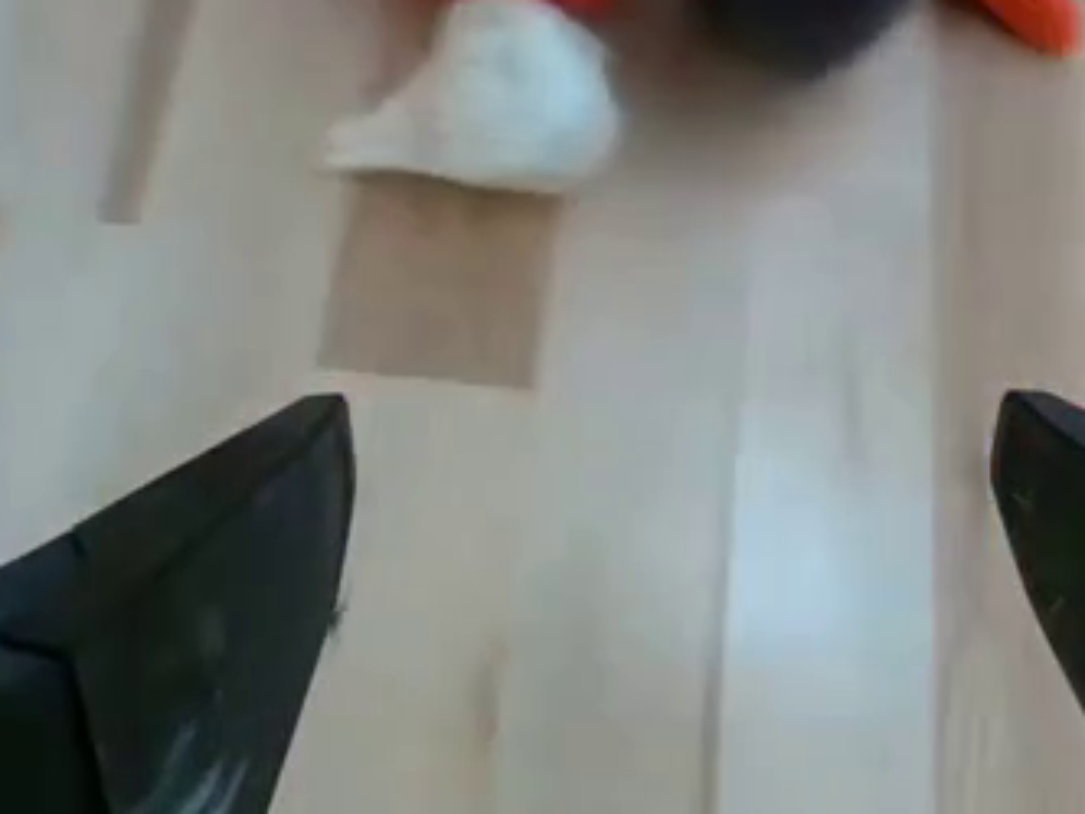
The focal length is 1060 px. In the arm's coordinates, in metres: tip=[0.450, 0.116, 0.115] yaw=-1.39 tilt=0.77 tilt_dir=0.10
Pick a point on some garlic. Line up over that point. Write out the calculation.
Garlic: at (504, 122)
Spot straight below the gripper: (582, 579)
Gap right in the image ≈ -0.019 m
Gap up in the image ≈ 0.082 m
Image right, in the arm's axes = (cos(yaw), sin(yaw)) = (cos(-1.39), sin(-1.39)) = (0.180, -0.984)
Image up, in the arm's axes = (-sin(yaw), cos(yaw)) = (0.984, 0.180)
Move = gap right × image right + gap up × image up = -0.019 × (0.180, -0.984) + 0.082 × (0.984, 0.180) = (0.077, 0.033) m
Target = tip + move = (0.450, 0.116) + (0.077, 0.033) = (0.527, 0.149) m
Length of the move = √(0.077² + 0.033²) = 0.084 m
Lined up before the move (within 0.02 m)? 0.084 ≥ 0.02, so no
